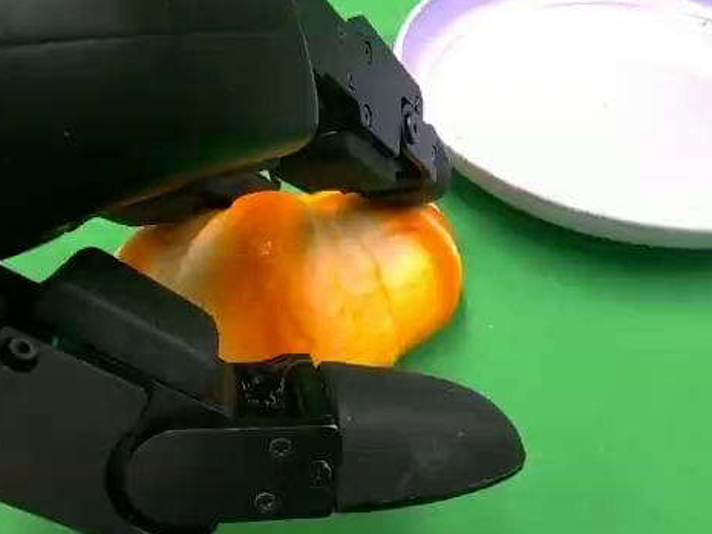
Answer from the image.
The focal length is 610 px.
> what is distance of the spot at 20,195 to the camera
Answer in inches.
Around 2.4 in.
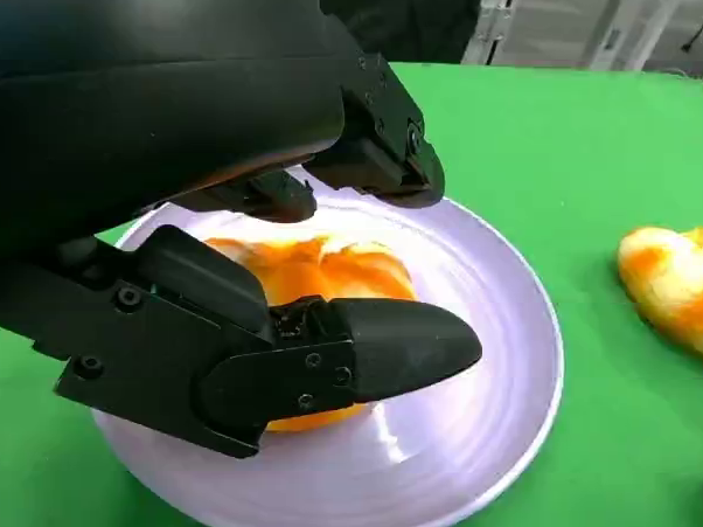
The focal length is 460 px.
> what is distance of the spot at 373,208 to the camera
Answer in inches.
Around 10.6 in.
